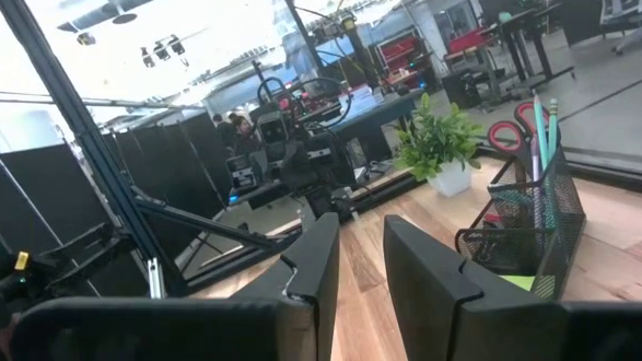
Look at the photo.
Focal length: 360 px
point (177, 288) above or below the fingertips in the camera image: Below.
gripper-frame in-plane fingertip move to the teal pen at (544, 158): Right 22.3 centimeters, then down 7.3 centimeters.
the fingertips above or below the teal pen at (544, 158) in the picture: Below.
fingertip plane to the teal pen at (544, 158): 26.9 centimeters.
